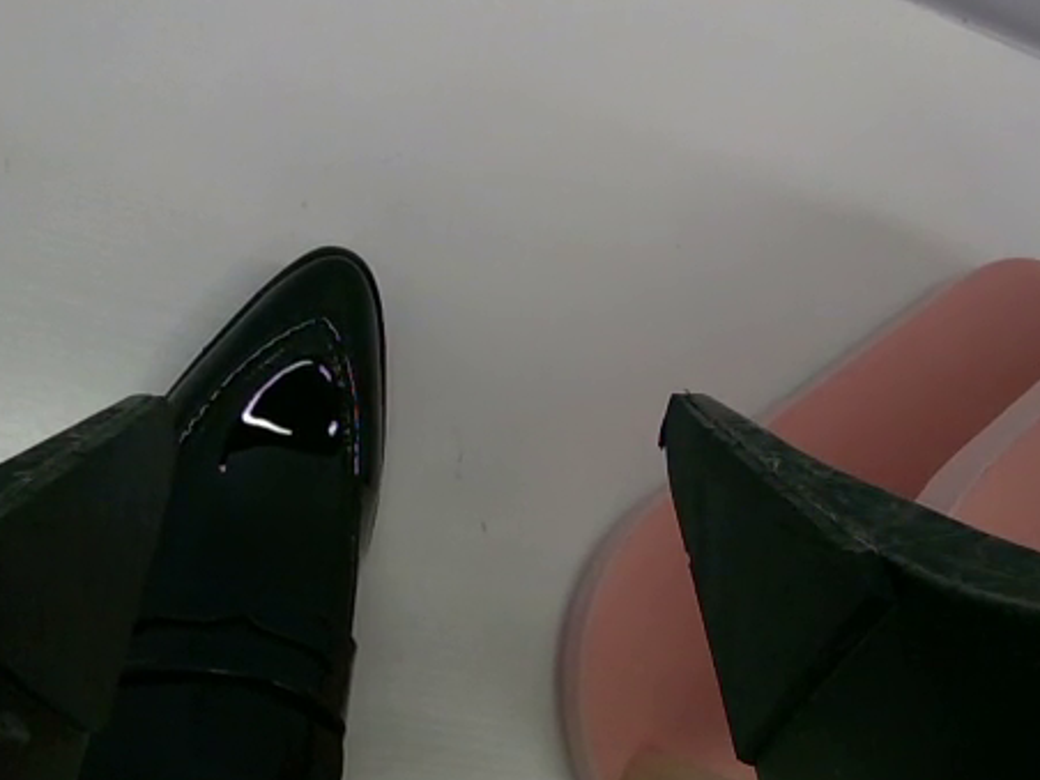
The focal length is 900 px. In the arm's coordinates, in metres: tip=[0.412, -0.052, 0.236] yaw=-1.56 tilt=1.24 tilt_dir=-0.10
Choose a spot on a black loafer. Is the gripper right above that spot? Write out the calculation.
Black loafer: at (219, 753)
Going straight down, the gripper lands at: (291, 509)
Error right in the picture ~ -0.019 m
Error up in the picture ~ -0.067 m
Picture right, in the arm's axes = (cos(yaw), sin(yaw)) = (cos(-1.56), sin(-1.56)) = (0.011, -1.000)
Picture up, in the arm's axes = (-sin(yaw), cos(yaw)) = (1.000, 0.011)
Move = error right * picture right + error up * picture up = -0.019 * (0.011, -1.000) + (-0.067) * (1.000, 0.011) = (-0.067, 0.018) m
Goal = tip + move = (0.412, -0.052) + (-0.067, 0.018) = (0.345, -0.034) m
Distance to move = sqrt((-0.067)**2 + 0.018**2) = 0.069 m
Lined up (within 0.02 m)? 0.069 >= 0.02, so no
